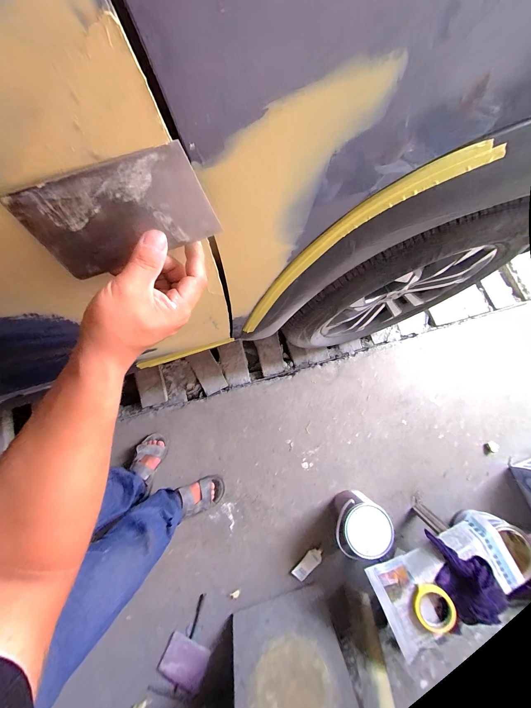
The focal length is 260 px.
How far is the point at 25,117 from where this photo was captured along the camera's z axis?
0.479 feet

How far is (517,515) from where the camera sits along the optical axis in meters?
0.898

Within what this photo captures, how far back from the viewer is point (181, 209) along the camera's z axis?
0.698ft

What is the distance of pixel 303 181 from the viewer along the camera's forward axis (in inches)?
9.39

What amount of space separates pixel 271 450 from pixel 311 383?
313 mm

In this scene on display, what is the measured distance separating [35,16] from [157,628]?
140.2 centimetres

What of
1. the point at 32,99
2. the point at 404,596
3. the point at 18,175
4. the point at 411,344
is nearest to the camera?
the point at 32,99

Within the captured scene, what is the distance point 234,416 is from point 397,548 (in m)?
0.700

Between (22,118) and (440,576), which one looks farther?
(440,576)

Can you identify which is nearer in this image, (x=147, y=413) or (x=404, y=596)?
(x=404, y=596)

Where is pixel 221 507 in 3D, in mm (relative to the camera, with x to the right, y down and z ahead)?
(-164, 580, 971)

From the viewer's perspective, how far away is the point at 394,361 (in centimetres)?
111.1

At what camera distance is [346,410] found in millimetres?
1042

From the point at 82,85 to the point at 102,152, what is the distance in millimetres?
32

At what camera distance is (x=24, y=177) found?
16.7cm

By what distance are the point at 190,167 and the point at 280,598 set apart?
1212 millimetres

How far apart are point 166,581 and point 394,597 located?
793 millimetres

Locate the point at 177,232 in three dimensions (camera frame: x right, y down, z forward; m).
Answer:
(-0.077, -0.107, 0.227)

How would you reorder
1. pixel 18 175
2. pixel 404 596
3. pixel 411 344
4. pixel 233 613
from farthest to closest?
pixel 411 344
pixel 233 613
pixel 404 596
pixel 18 175

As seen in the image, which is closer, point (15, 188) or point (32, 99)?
point (32, 99)

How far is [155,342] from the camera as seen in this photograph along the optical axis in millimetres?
229

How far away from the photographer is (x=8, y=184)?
0.167 metres

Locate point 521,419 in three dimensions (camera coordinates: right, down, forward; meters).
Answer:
(1.063, 0.272, 1.068)
